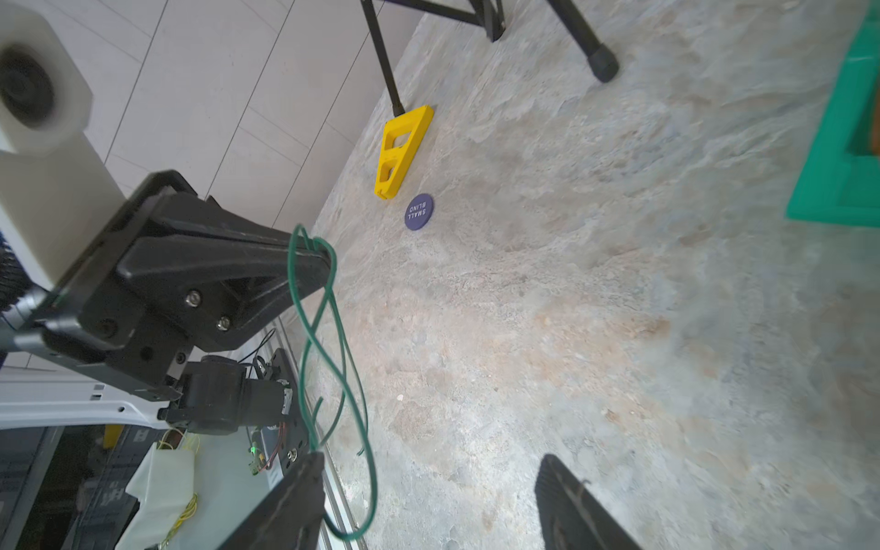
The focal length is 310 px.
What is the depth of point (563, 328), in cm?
25.2
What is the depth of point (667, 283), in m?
0.213
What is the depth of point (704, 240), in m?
0.206
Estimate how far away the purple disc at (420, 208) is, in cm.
40.0
